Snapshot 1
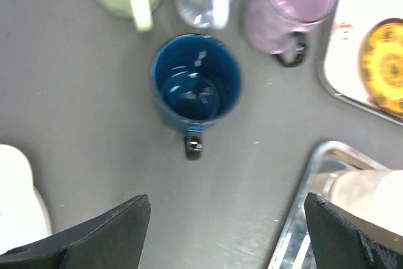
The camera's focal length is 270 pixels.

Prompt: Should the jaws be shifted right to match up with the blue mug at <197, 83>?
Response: nope

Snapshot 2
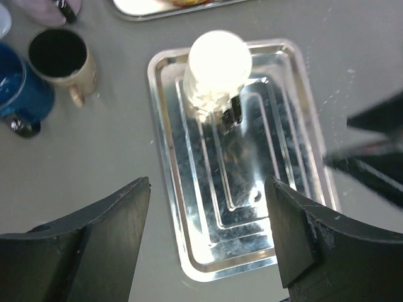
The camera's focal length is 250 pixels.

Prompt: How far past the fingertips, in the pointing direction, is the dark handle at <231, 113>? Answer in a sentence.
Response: Projected onto the approach axis, the distance from the fingertips to the dark handle at <231, 113> comes to 0.186 m.

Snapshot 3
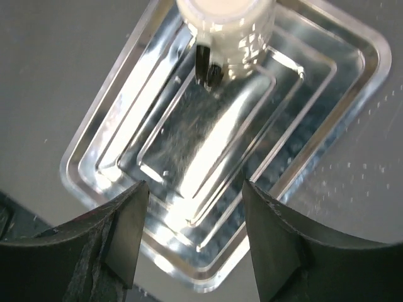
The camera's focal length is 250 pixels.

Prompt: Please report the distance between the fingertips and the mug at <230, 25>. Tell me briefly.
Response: The mug at <230, 25> sits 0.131 m from the gripper's fingertips.

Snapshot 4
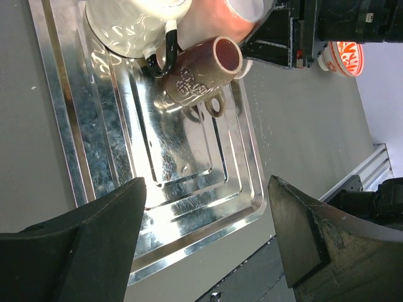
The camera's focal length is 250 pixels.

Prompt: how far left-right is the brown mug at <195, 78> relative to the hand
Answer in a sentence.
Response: The left-right offset of the brown mug at <195, 78> with respect to the end effector is 0.012 m left.

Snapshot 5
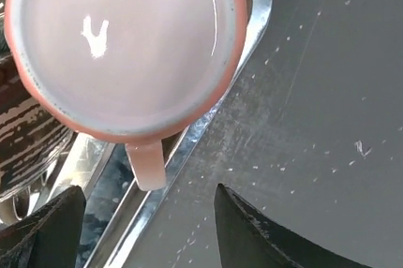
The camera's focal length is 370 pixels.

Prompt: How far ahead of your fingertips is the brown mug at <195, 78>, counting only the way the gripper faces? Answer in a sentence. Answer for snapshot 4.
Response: The axial distance from the jaws to the brown mug at <195, 78> is 0.150 m.

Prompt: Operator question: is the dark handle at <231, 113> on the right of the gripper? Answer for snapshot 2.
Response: yep

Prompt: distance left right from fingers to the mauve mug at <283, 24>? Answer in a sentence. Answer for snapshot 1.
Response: Measured sideways from the fingers, the position of the mauve mug at <283, 24> is 0.063 m right.

